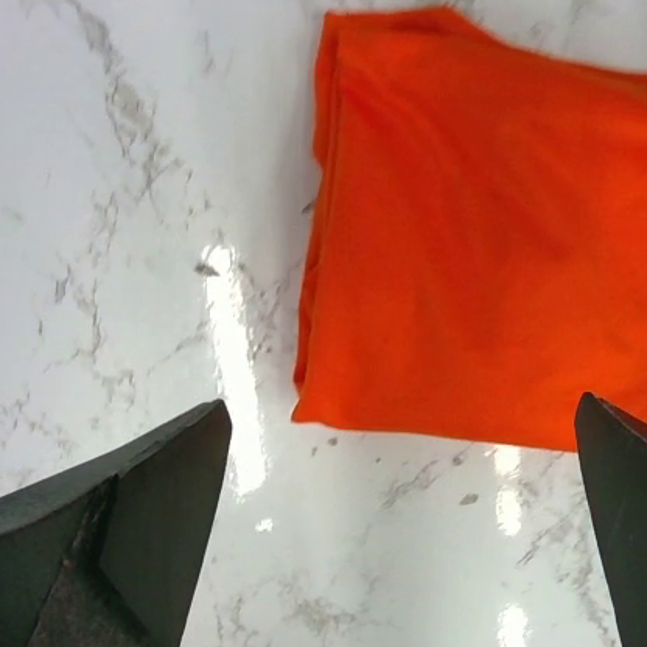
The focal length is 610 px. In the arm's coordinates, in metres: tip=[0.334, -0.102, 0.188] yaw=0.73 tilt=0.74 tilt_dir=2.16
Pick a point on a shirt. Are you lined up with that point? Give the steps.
Shirt: at (515, 243)
Where the gripper would land, going straight down: (364, 331)
Offset right in the image ≈ 0.073 m
Offset up in the image ≈ 0.042 m
Image right, in the arm's axes = (cos(yaw), sin(yaw)) = (cos(0.73), sin(0.73)) = (0.745, 0.667)
Image up, in the arm's axes = (-sin(yaw), cos(yaw)) = (-0.667, 0.745)
Move = offset right × image right + offset up × image up = 0.073 × (0.745, 0.667) + 0.042 × (-0.667, 0.745) = (0.026, 0.080) m
Target = tip + move = (0.334, -0.102) + (0.026, 0.080) = (0.360, -0.022) m
Distance to move = √(0.026² + 0.080²) = 0.084 m
Lined up (within 0.02 m)? 0.084 ≥ 0.02, so no
